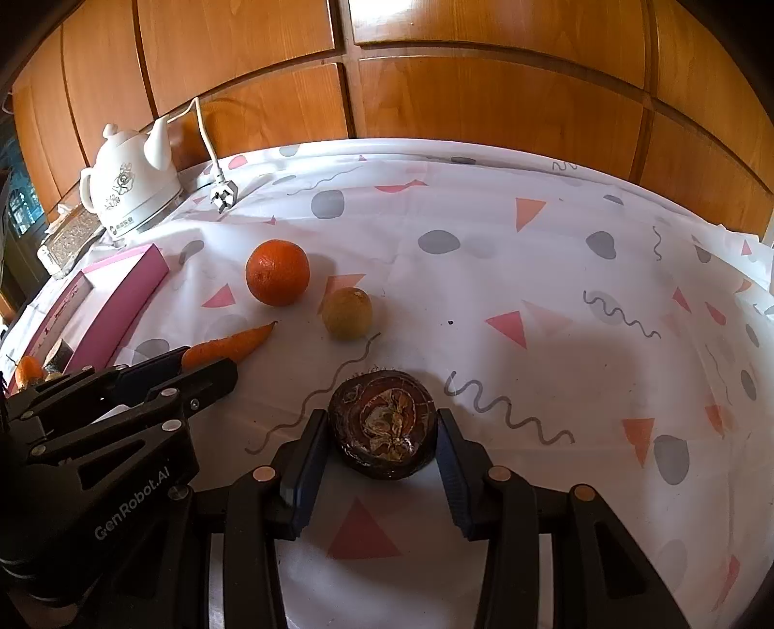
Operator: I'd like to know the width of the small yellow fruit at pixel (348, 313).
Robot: 2.6 cm.
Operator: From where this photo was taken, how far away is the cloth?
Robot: 14.5 cm.
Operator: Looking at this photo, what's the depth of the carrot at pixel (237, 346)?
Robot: 14.3 cm.
